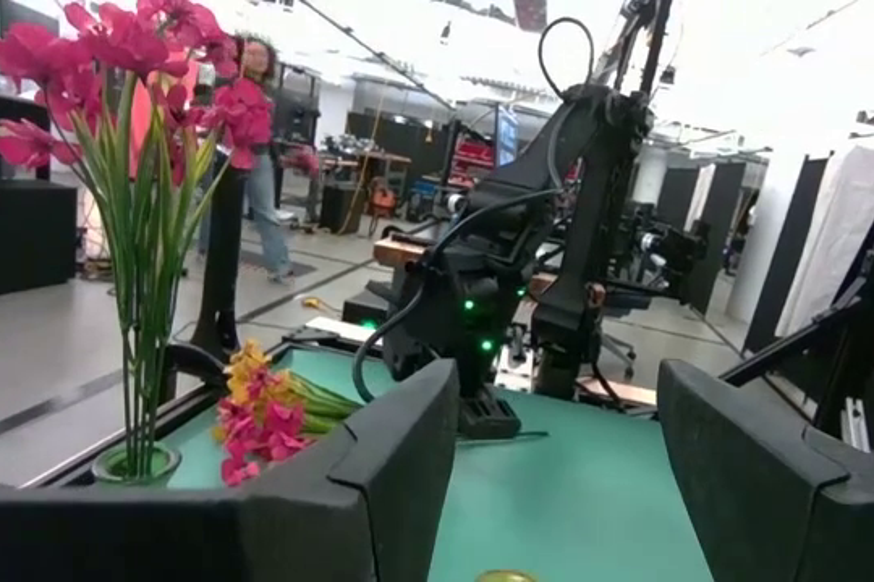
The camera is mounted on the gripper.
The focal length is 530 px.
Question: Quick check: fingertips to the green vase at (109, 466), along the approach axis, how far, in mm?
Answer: 122 millimetres.

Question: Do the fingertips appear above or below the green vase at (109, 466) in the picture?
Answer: Above.

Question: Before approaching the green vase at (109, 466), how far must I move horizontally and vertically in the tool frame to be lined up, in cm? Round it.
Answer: 22 centimetres to the left, 12 centimetres down.

